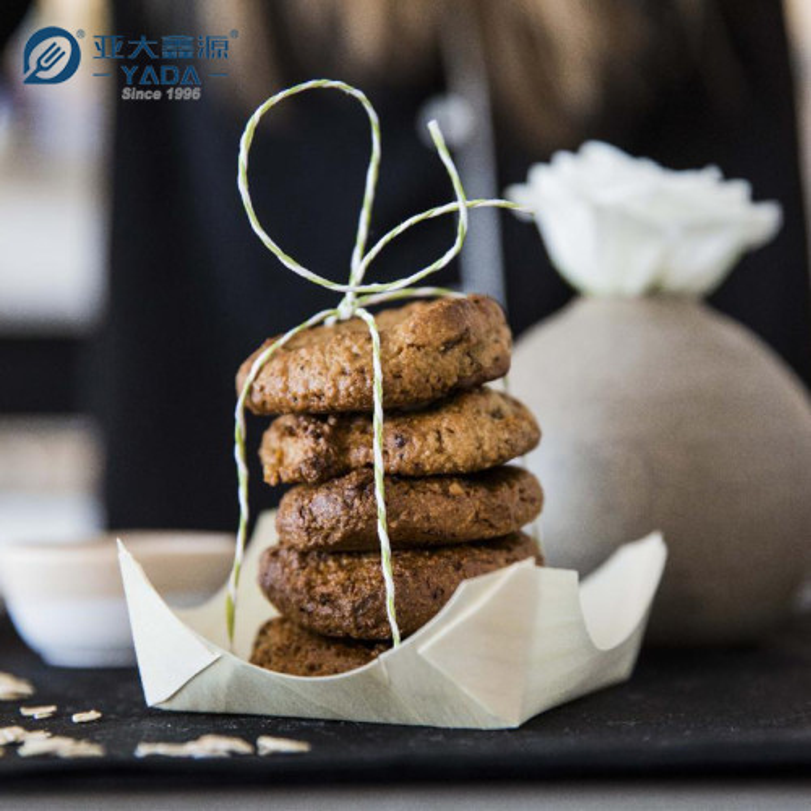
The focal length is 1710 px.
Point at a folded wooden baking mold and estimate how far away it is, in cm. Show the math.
Pixel: (417, 678)
Endpoints: (140, 664), (641, 635)
Span in the image = √((641 − 140)² + (664 − 635)²) = 502 px
Real span ≈ 11.5 cm
Depth = focal length × real span ÷ span in the image = 1710 × 11.5 ÷ 502 = 39.2 cm
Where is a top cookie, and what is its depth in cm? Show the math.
Pixel: (406, 360)
Endpoints: (240, 390), (510, 334)
Span in the image = √((510 − 240)² + (390 − 334)²) = 276 px
Real span ≈ 6.5 cm
Depth = focal length × real span ÷ span in the image = 1710 × 6.5 ÷ 276 = 40.3 cm
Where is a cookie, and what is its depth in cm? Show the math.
Pixel: (360, 584)
Endpoints: (270, 597), (539, 555)
Span in the image = √((539 − 270)² + (597 − 555)²) = 272 px
Real span ≈ 6.5 cm
Depth = focal length × real span ÷ span in the image = 1710 × 6.5 ÷ 272 = 40.9 cm
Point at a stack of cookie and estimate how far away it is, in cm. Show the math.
Pixel: (419, 477)
Endpoints: (312, 675), (458, 299)
Span in the image = √((458 − 312)² + (675 − 299)²) = 403 px
Real span ≈ 9.6 cm
Depth = focal length × real span ÷ span in the image = 1710 × 9.6 ÷ 403 = 40.7 cm
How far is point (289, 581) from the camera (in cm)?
41.7
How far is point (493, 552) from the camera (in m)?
0.41
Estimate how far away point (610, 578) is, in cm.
47.5
